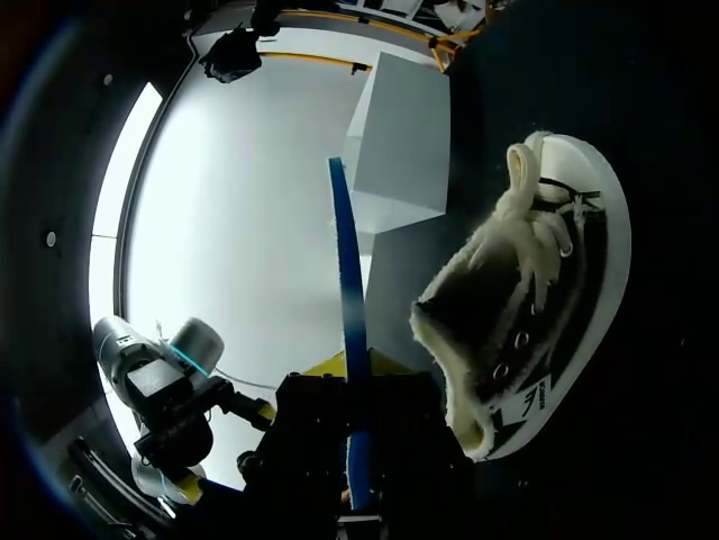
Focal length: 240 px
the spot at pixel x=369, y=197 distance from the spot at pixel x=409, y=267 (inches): 6.5
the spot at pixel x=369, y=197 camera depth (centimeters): 32.1
